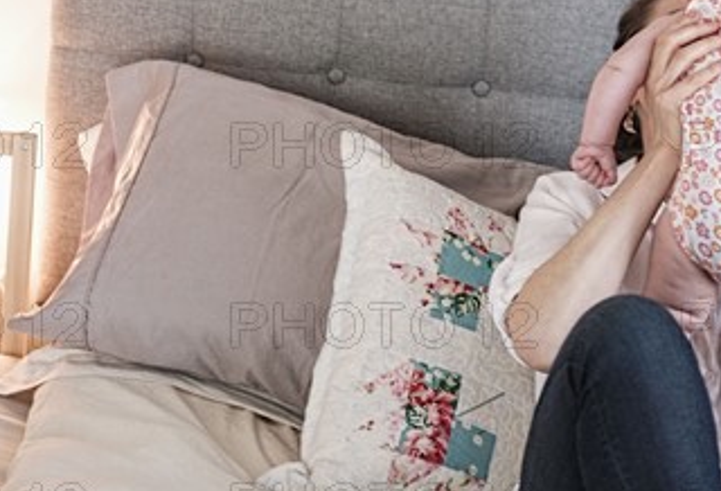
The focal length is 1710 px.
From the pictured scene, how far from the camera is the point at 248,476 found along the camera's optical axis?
2103 mm

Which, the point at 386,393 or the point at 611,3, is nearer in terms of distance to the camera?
the point at 386,393

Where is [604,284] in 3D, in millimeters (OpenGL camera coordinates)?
(267, -43, -1861)

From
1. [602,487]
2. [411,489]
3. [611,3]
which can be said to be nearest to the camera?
[602,487]

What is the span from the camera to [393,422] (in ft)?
6.87

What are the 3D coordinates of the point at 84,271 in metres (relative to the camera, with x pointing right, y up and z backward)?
(-0.37, -0.03, -2.33)

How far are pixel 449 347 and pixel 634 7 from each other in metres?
0.48

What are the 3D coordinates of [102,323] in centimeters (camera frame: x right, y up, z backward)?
(-34, -10, -230)

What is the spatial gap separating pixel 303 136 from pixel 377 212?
24 centimetres

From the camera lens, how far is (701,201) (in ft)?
5.83

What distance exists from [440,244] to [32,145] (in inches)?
28.3

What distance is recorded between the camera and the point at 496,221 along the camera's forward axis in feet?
7.58

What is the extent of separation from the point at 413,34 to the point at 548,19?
0.20 m

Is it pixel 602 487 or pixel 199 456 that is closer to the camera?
pixel 602 487

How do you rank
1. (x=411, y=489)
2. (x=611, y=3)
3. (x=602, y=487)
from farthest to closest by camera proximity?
1. (x=611, y=3)
2. (x=411, y=489)
3. (x=602, y=487)

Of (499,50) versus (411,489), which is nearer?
(411,489)

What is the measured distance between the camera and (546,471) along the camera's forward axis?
1.74 metres

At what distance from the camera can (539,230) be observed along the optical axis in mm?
2003

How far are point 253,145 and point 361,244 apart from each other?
0.28 meters

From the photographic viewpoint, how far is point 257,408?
2.30 meters

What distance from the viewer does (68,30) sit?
2582 mm

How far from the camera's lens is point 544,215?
202 cm

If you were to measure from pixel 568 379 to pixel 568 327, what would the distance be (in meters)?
0.16
